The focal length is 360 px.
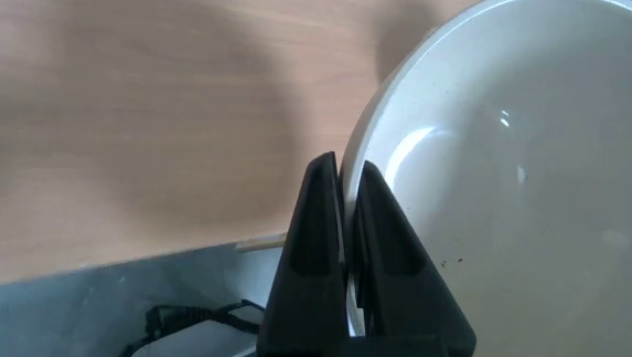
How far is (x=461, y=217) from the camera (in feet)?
0.534

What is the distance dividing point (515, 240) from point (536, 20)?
0.094 meters

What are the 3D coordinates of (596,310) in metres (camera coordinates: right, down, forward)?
(0.116, 0.054, 0.145)

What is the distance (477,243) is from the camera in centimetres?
16.4

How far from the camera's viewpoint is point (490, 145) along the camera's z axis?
0.159 meters

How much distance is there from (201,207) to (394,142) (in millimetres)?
102

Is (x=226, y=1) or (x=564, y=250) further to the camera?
(x=226, y=1)

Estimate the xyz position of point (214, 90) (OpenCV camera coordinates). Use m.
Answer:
(-0.058, -0.050, 0.205)

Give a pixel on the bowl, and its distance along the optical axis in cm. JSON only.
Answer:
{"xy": [515, 202], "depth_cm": 16.3}

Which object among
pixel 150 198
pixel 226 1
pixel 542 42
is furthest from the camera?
pixel 226 1

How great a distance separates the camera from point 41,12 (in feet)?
0.539

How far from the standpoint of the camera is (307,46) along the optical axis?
10.02 inches

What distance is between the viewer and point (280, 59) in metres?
0.238

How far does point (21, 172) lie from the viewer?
0.145m

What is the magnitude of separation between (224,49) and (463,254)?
174 mm

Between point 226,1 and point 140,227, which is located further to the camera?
point 226,1

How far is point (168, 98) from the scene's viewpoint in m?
0.188

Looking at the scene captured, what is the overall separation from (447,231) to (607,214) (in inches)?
2.60
